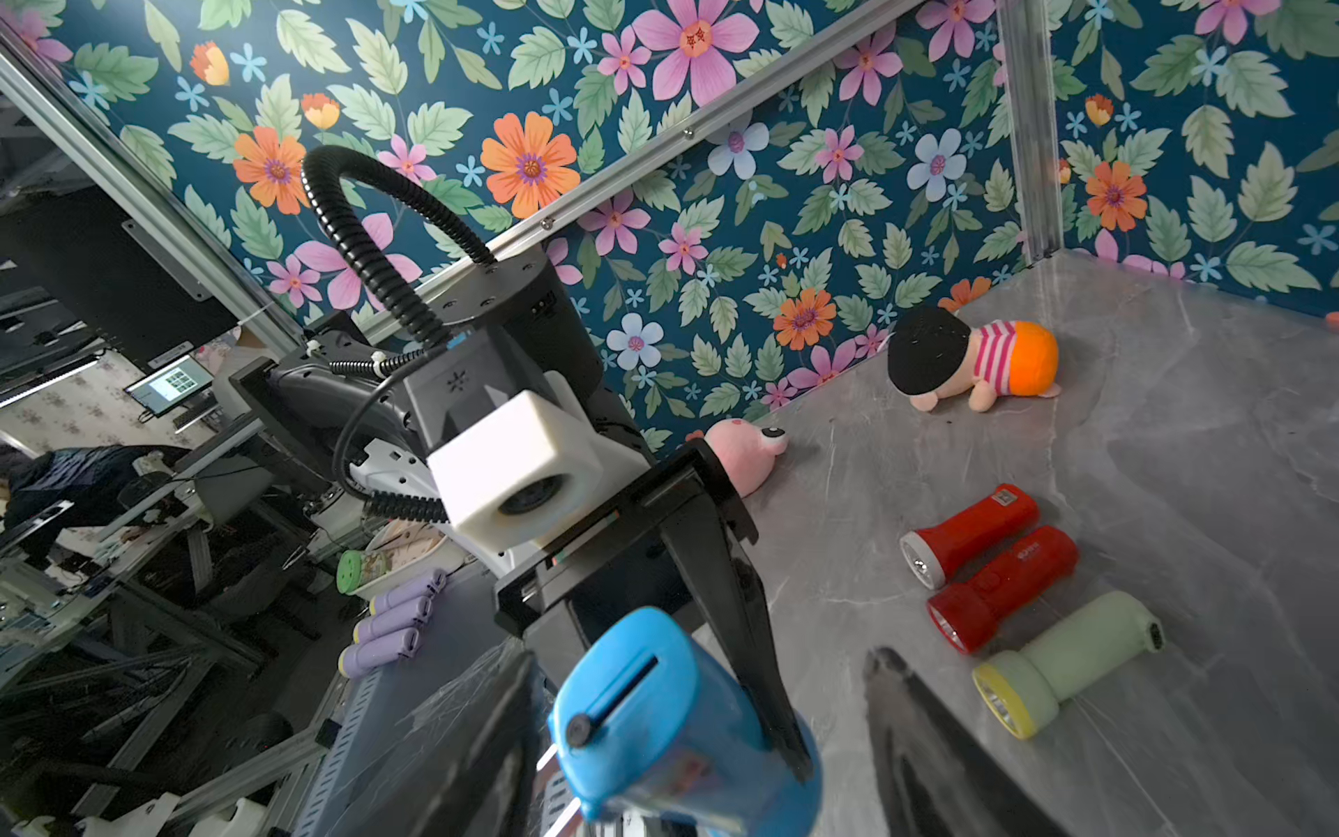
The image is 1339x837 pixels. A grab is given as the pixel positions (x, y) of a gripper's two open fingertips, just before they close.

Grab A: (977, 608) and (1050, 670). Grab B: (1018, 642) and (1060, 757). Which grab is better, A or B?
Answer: B

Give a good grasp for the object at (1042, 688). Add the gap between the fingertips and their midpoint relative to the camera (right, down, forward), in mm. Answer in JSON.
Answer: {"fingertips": [[1015, 639], [1119, 711]], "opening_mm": 67, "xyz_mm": [265, 177, 336]}

